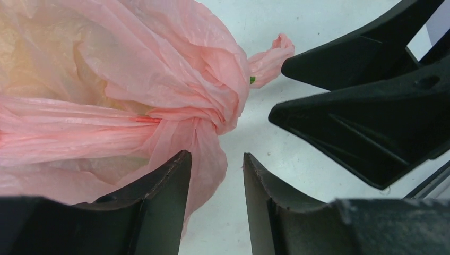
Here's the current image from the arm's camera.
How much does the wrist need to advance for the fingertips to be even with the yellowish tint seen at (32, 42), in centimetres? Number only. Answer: 6.7
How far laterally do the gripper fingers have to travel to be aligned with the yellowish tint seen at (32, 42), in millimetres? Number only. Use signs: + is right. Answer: -132
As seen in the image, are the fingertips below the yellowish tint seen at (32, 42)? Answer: yes
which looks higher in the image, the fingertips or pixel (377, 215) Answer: the fingertips
